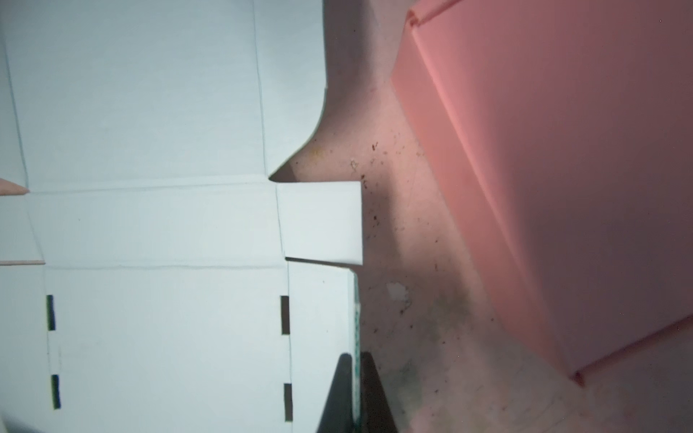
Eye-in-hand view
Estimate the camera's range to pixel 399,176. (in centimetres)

About 13.4 cm

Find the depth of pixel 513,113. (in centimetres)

About 8.9 cm

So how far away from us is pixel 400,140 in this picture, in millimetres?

About 132 mm

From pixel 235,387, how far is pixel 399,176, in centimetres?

About 14.0 cm

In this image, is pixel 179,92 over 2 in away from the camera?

Yes

